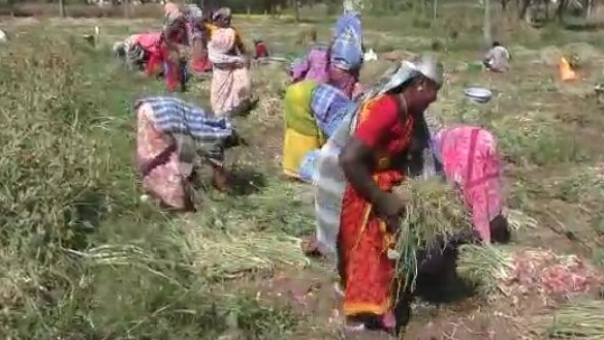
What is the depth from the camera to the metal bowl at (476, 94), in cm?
988.3
